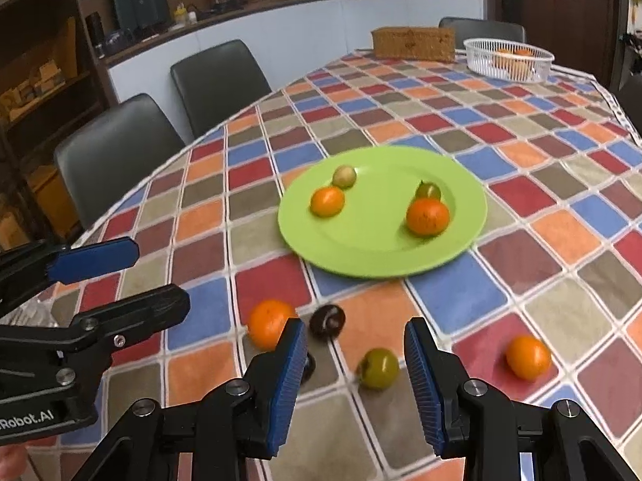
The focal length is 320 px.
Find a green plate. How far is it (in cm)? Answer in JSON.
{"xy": [377, 250], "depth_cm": 30.2}
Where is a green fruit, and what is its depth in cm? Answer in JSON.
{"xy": [378, 369], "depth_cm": 19.9}
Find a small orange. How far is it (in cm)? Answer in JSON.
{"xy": [528, 356], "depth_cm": 18.7}
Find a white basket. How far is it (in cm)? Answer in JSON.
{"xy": [508, 59], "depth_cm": 65.5}
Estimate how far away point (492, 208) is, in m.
0.336
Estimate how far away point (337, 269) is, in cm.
27.1
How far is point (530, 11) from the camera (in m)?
1.565
